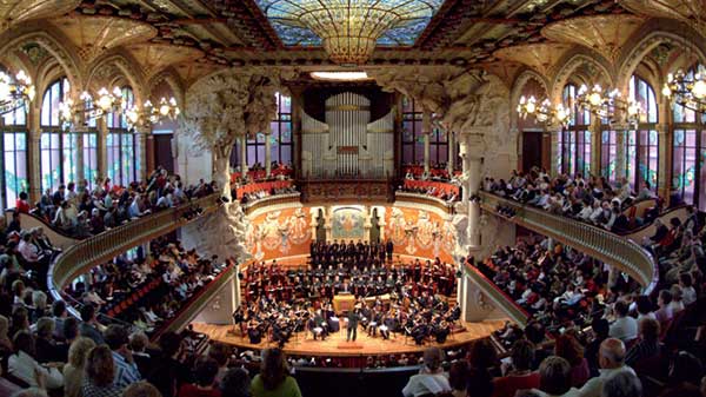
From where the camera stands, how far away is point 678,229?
1431 cm

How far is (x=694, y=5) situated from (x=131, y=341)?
13.1 meters

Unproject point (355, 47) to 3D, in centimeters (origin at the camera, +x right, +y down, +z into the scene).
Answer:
(7, -359, 1759)

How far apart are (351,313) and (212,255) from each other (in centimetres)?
840

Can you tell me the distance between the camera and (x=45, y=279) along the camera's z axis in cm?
1258

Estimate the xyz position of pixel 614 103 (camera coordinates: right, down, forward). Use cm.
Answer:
(758, -276, 2139)

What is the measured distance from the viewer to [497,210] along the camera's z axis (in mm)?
27766

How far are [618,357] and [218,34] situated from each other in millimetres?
20749

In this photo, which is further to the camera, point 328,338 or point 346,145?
point 346,145

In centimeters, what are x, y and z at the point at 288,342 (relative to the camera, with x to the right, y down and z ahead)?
(-218, 487, 2506)

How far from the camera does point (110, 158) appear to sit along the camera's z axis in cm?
3069

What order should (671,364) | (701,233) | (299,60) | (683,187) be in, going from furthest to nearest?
(299,60)
(683,187)
(701,233)
(671,364)

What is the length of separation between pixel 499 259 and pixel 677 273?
16.9 meters

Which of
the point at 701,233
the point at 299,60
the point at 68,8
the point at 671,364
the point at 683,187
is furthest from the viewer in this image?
the point at 299,60

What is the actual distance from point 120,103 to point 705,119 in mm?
17315

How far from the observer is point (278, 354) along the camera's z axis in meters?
5.75

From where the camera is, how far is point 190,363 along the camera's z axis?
352 inches

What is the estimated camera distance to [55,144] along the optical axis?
26.3 metres

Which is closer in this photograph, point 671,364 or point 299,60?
point 671,364

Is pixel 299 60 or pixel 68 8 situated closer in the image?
pixel 68 8

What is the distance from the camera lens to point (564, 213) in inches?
786

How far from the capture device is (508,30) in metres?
23.2

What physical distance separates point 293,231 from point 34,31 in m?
21.1
